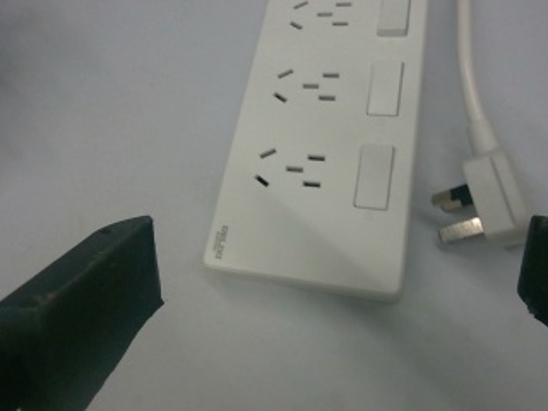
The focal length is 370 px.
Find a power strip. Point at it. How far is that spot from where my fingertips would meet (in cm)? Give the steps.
Where the fingertips would meet: pixel (331, 226), depth ~ 11.2 cm
Power strip: pixel (312, 221), depth ~ 15.8 cm
Forward = object depth - fingertip depth = 15.8 - 11.2 = 4.6 cm
Right of the fingertips ~ -0.5 cm
Down from the fingertips ~ 0.1 cm
Distance = sqrt(forward**2 + right**2 + down**2) = sqrt(4.6**2 + (-0.5)**2 + 0.1**2) = 4.6 cm
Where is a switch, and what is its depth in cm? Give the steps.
Location: (377, 153)
Edges: (370, 207), (378, 144)
Size in pixels = sqrt((378 - 370)**2 + (207 - 144)**2) = 64 px
Physical size ~ 2.8 cm
Depth = focal length * physical size / size in pixels = 370 * 2.8 / 64 = 16.2 cm
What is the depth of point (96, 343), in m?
0.068
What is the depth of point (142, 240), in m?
0.082
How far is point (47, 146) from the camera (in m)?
0.247
